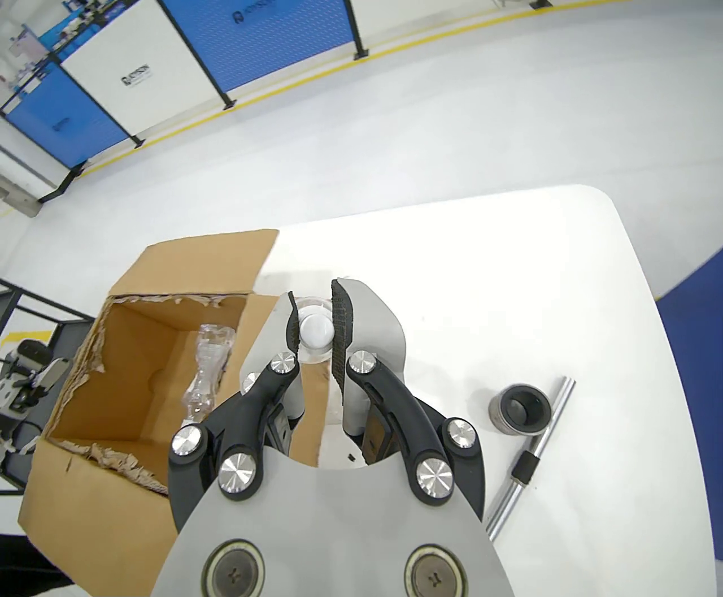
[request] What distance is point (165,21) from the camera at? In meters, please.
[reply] Roughly 2.01 m from the viewpoint.
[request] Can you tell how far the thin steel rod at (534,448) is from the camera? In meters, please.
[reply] 0.29 m.
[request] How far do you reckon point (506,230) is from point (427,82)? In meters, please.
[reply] My estimate is 1.88 m.
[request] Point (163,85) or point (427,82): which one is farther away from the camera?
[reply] Point (163,85) is the more distant one.
